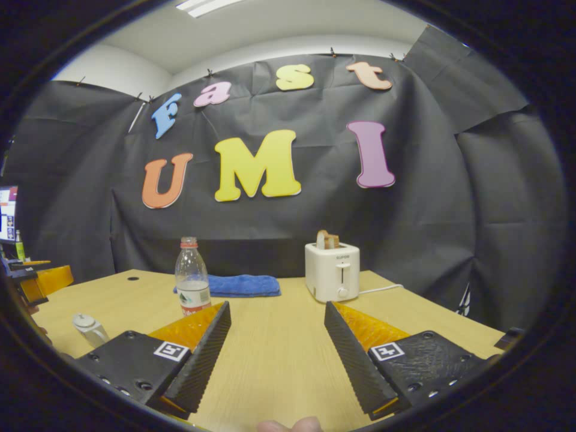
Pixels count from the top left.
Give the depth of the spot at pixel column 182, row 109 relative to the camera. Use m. approximately 0.828 m
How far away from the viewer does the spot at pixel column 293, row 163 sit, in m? approximately 0.745 m
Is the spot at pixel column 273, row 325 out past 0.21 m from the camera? yep
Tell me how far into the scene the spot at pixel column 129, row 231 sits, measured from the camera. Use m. approximately 0.794 m
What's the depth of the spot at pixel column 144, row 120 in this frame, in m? approximately 0.854 m
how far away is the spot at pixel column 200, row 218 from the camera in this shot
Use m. approximately 0.768 m
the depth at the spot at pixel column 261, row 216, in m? approximately 0.746 m
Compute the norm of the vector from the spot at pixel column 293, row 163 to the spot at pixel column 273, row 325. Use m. approximately 0.630 m
